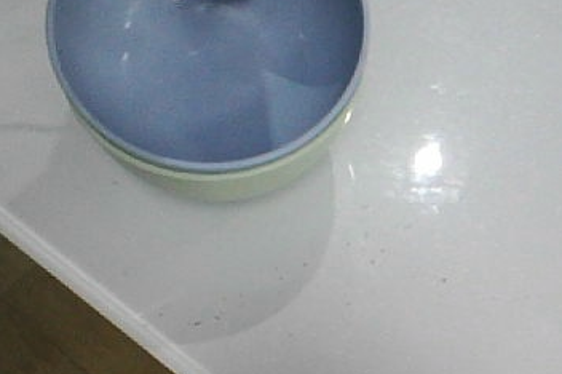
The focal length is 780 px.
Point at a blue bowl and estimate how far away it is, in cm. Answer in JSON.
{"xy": [195, 79], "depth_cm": 39.0}
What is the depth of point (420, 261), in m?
0.37
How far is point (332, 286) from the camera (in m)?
0.37
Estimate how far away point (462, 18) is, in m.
0.43
